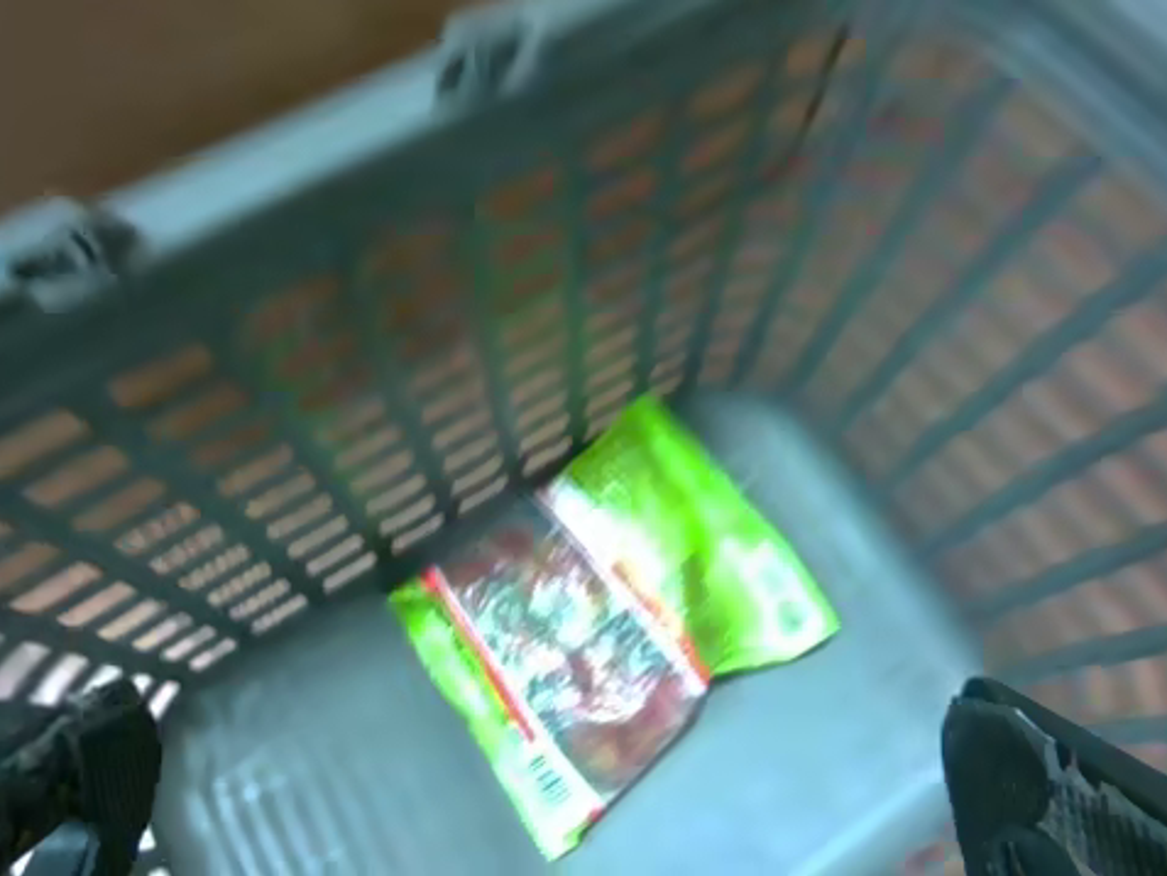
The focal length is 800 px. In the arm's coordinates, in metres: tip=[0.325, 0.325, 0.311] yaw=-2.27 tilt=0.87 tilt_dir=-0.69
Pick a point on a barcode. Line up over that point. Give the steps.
Barcode: pixel (549, 781)
Where the gripper would land: (556, 771)
Error right in the picture ≈ -0.003 m
Error up in the picture ≈ -0.004 m
Picture right, in the arm's axes = (cos(yaw), sin(yaw)) = (cos(-2.27), sin(-2.27)) = (-0.644, -0.765)
Picture up, in the arm's axes = (-sin(yaw), cos(yaw)) = (0.765, -0.644)
Move = error right × picture right + error up × picture up = -0.003 × (-0.644, -0.765) + (-0.004) × (0.765, -0.644) = (-0.001, 0.005) m
Target = tip + move = (0.325, 0.325) + (-0.001, 0.005) = (0.324, 0.330) m
Distance to move = √((-0.001)² + 0.005²) = 0.005 m
Lined up before moving (within 0.02 m)? 0.005 < 0.02, so yes
